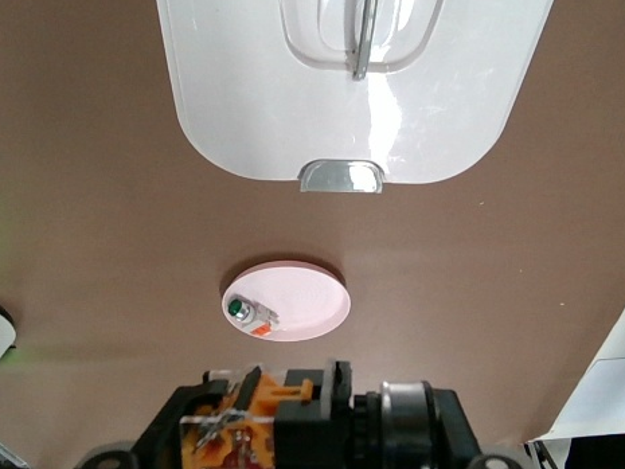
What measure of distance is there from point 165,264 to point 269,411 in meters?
0.60

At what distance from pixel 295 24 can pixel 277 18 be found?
0.037 feet

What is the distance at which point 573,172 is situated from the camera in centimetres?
60.3

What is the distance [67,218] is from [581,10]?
599 millimetres

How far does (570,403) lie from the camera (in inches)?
42.96

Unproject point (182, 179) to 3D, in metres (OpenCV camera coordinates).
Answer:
(-0.146, -0.062, 0.599)

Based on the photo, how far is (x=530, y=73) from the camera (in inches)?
19.91

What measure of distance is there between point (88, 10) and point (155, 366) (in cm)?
61.6

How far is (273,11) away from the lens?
1.019 ft

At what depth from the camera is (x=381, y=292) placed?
0.77 meters

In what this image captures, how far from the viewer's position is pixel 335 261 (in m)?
0.71

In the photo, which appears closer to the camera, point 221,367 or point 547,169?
point 547,169

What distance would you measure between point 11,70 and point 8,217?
0.21 meters

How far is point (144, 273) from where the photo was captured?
2.366ft

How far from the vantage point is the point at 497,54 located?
33.2cm

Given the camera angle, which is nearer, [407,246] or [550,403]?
[407,246]

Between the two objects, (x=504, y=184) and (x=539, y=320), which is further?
(x=539, y=320)

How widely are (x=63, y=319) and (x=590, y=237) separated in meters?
0.77

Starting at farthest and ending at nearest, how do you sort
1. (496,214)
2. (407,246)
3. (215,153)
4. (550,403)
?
(550,403) > (407,246) > (496,214) > (215,153)

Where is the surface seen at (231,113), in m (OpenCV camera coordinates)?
(-0.055, -0.083, 0.361)

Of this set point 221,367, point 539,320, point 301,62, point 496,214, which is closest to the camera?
point 301,62

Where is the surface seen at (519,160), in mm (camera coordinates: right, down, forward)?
(240, -86, 587)

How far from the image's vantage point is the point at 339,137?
376 mm
